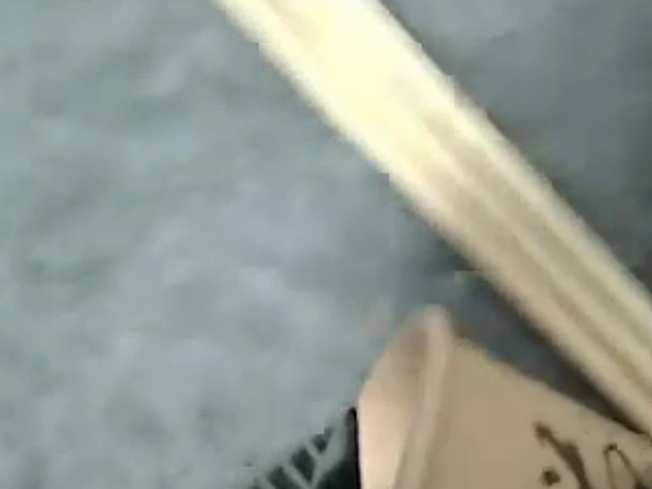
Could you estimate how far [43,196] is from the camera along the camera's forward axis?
6.80 inches

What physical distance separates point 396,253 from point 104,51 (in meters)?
0.062

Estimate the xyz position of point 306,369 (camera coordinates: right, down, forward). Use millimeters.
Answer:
(-4, 23, 167)

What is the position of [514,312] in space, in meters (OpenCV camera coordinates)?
(0.034, 0.012, 0.163)

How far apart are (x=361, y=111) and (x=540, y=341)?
52mm

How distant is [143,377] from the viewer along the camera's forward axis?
17.0 cm

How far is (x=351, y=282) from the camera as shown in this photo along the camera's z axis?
16.6cm

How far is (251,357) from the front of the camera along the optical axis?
16.8cm

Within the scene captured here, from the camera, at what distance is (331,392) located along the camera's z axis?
0.546 ft

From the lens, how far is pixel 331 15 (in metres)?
0.166

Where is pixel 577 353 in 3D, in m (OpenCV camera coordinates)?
(0.045, 0.020, 0.161)

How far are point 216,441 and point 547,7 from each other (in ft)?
0.321

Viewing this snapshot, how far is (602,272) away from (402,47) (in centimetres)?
5.4

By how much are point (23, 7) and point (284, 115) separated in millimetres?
49

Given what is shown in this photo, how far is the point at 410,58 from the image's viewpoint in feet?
0.541

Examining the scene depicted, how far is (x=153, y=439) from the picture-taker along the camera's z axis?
0.170m

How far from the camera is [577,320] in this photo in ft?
0.531
